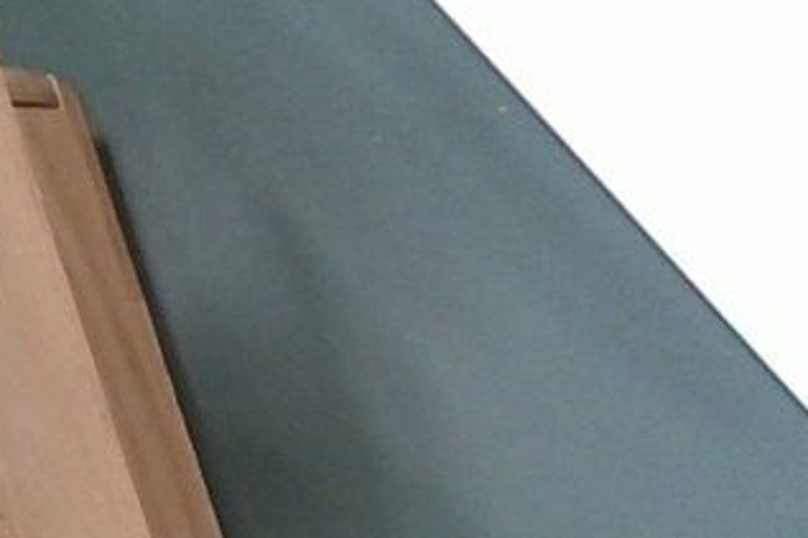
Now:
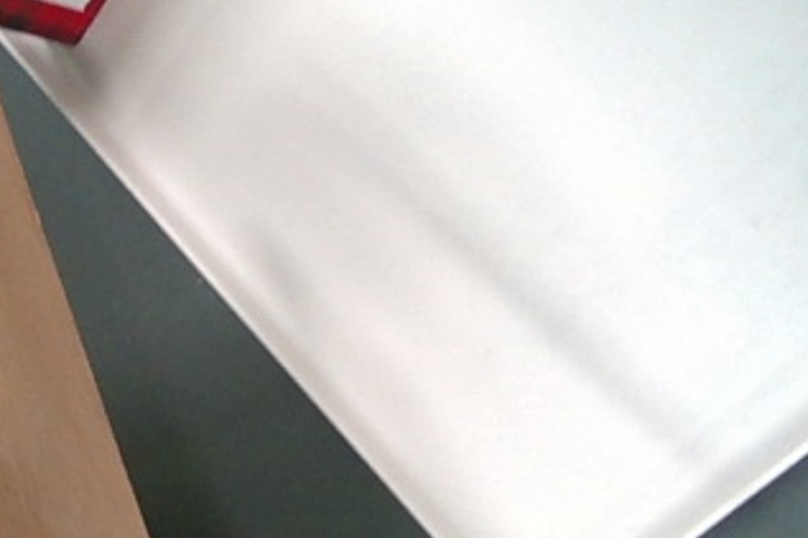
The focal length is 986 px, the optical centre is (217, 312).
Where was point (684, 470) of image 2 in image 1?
out of view
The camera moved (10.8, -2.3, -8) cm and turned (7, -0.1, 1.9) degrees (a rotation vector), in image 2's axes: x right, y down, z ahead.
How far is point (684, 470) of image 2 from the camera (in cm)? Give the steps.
Same point in image 1: out of view, so can't triangulate
Estimated depth ~ 33.1 cm
